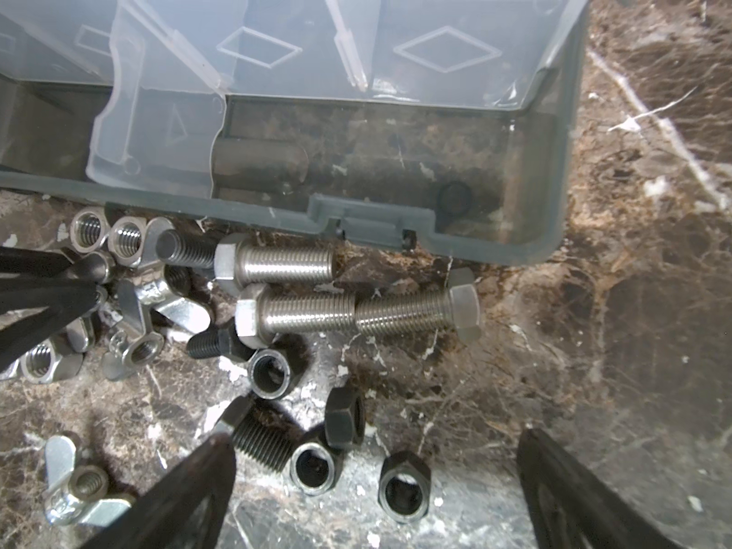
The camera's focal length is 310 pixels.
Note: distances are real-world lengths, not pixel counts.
The distance from pixel <567, 390> to pixel <616, 94> is 117mm.
In this image, the depth of pixel <616, 94> is roughly 124mm.
From pixel <433, 492> to pixel <432, 471> it is 8mm.
Along the camera's viewing axis, pixel <30, 264> is 151mm out.
From where the picture was taken, pixel <421, 68> is about 116mm away.
The image puts pixel <432, 471> at a depth of 132mm.
The estimated depth of pixel <567, 390> from the camera is 122mm.
From the lens, pixel <433, 492> is about 131mm away.
